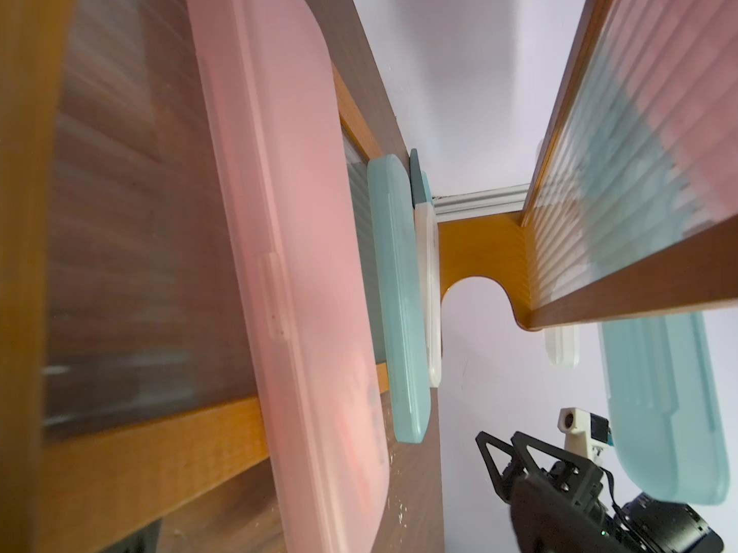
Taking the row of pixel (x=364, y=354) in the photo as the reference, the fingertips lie below it.
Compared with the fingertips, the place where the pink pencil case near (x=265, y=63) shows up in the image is higher.
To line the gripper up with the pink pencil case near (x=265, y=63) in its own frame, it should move 2.7 cm to the left and 9.9 cm up.
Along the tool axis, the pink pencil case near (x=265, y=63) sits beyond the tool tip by 7.2 cm.
